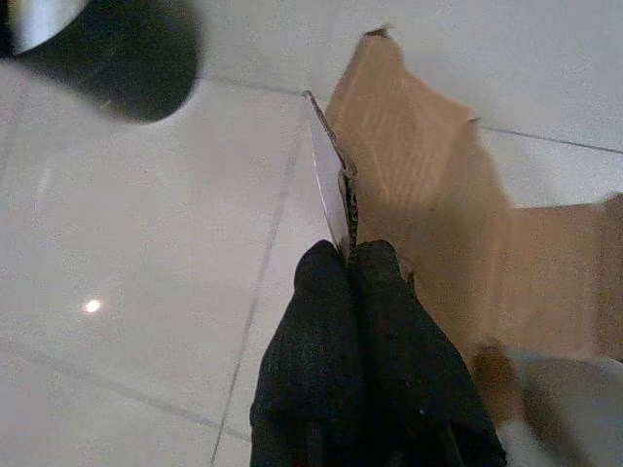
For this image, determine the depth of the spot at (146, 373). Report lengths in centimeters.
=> 66.2 centimeters
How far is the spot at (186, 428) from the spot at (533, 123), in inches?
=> 28.3 inches
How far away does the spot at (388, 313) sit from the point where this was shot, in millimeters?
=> 66 millimeters
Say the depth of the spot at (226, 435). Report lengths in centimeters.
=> 62.3 centimeters
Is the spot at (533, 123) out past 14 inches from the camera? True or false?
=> true
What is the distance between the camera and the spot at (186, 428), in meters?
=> 0.637 meters
